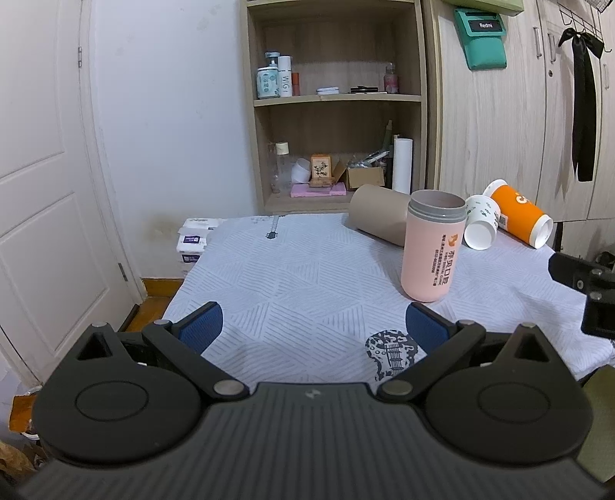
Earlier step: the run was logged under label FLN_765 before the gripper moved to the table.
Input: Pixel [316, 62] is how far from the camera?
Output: 87.7 cm
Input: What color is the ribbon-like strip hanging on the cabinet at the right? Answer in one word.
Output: Black
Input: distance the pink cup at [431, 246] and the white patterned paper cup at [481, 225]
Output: 18.4 cm
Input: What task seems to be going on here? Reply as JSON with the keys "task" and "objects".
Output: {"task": "handling cups on a table, possibly picking up or arranging them", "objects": ["cups", "table"]}
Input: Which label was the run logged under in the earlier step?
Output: Label FLN_765
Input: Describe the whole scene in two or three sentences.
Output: A robot gripper with blue pads on its fingers faces a table covered with a pale patterned cloth, where several cups are gathered toward the right side. Behind the table is an open wooden shelf unit holding bottles and small items, with tall light-colored cabinets to its right. A white door is on the left.
